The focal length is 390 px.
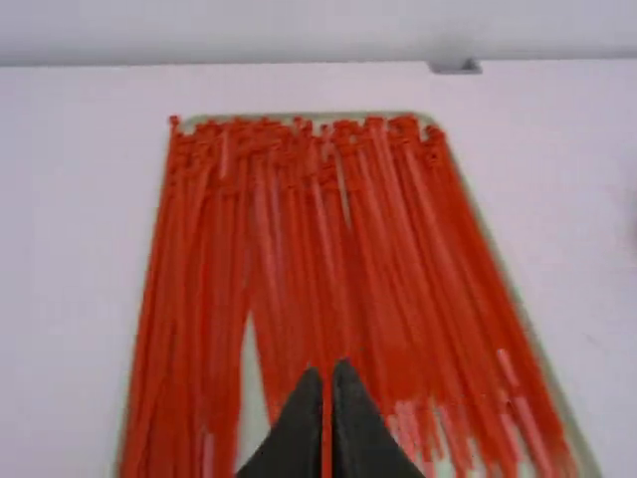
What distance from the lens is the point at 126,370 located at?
0.777ft

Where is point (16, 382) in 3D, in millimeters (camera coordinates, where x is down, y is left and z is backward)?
(84, 185, -230)

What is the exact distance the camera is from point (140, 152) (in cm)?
35.4

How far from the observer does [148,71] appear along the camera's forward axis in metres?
0.437

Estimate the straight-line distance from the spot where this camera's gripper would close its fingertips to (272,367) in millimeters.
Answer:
161

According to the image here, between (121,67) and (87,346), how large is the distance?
340 mm

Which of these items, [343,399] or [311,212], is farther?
[311,212]

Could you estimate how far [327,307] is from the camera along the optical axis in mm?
270

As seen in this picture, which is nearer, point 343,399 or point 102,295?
point 343,399

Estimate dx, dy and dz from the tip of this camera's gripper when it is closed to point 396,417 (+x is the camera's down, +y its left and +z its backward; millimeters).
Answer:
(70, -41, -136)

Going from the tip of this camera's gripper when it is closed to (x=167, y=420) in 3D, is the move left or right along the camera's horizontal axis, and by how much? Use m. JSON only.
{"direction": "left", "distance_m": 0.091}

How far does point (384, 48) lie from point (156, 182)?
336 millimetres

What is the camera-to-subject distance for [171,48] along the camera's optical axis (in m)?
0.456

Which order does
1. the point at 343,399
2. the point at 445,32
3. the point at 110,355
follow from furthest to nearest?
the point at 445,32
the point at 110,355
the point at 343,399

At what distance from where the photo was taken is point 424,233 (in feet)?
1.026

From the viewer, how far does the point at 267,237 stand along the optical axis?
0.298 metres

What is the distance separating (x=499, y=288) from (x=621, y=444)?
0.115 meters

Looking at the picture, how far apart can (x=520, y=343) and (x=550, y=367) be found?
0.025m

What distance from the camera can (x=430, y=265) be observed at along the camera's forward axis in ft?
0.962

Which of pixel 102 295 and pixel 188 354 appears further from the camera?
pixel 102 295

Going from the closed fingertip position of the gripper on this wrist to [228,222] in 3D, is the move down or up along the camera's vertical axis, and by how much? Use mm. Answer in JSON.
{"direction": "up", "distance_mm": 50}

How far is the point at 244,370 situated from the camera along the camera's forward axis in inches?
9.65

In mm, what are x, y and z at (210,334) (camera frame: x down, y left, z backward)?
(60, 76, -253)

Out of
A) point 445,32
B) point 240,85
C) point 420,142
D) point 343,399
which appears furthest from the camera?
point 445,32

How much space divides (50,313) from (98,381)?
0.064m

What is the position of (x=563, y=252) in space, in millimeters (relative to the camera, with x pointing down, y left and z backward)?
(8, -196, -318)

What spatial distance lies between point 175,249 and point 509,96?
40.8 centimetres
